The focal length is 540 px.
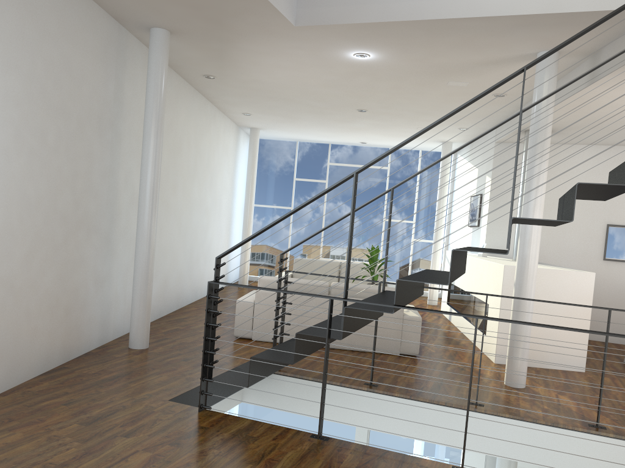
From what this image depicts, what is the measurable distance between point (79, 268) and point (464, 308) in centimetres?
404

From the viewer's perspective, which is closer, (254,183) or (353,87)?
(353,87)

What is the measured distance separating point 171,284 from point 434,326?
2944 mm

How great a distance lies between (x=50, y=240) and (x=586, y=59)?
3.86 meters

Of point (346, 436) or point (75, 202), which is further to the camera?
point (346, 436)

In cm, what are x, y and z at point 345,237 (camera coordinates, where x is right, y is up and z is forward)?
(55, 18, 909)

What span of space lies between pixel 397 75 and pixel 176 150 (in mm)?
2280

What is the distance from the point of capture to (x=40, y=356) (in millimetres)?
3301

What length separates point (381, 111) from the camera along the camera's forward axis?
6225 millimetres

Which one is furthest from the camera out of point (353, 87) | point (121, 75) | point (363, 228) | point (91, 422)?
point (363, 228)

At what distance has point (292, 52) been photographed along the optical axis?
14.1 ft

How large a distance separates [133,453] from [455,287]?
494 centimetres

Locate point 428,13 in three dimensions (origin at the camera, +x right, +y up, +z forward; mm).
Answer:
(729, 1481, 3413)

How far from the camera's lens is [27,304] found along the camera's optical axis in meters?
3.12

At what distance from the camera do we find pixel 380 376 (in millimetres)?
3892

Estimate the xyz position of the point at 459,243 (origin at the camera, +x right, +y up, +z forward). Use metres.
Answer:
(2.18, 0.07, 8.02)

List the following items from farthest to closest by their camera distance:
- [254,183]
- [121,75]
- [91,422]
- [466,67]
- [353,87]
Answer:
[254,183], [353,87], [466,67], [121,75], [91,422]

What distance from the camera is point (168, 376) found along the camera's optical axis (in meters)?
3.48

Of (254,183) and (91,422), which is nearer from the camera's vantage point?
(91,422)

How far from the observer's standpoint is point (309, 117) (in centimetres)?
694

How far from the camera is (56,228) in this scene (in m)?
3.35

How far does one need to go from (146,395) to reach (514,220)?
2.24 m

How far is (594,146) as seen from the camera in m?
6.09
